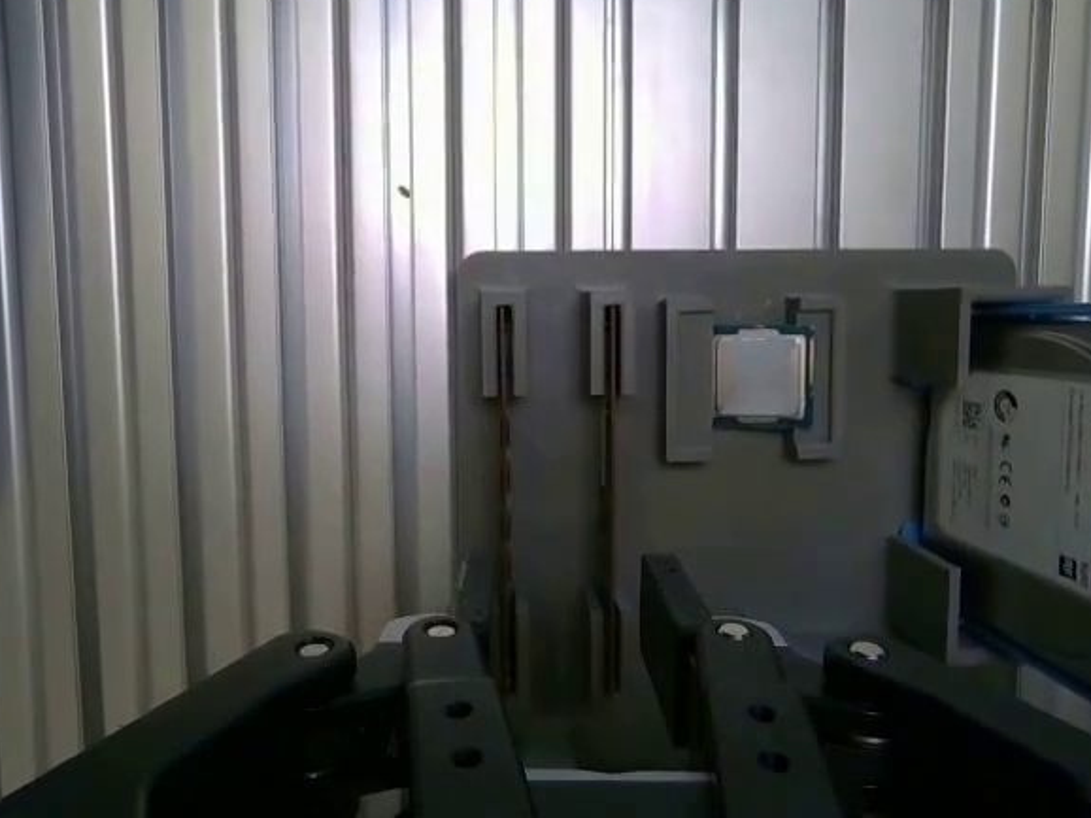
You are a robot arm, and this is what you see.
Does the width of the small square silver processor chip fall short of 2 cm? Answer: No.
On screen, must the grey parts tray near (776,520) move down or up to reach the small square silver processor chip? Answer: Up.
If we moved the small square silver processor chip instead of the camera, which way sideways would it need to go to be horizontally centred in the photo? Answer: Left.
